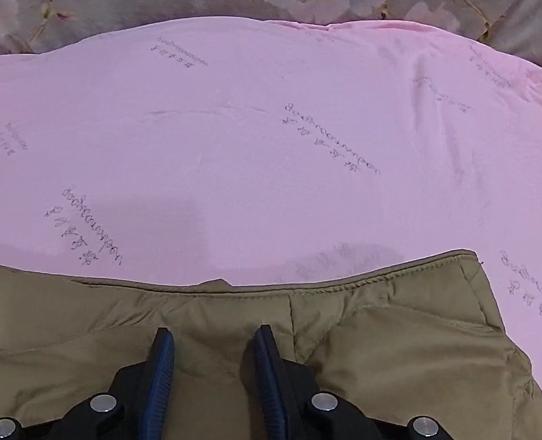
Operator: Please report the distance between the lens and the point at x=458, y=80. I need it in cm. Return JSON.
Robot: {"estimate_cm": 41.9}
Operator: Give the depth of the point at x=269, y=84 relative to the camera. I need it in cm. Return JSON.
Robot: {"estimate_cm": 34.9}
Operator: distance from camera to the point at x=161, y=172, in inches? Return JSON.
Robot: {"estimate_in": 10.1}
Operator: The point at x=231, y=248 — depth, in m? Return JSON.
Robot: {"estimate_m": 0.208}
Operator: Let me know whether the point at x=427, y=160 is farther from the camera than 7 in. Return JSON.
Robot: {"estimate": true}
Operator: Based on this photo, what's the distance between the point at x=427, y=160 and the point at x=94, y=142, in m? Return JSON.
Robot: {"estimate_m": 0.310}
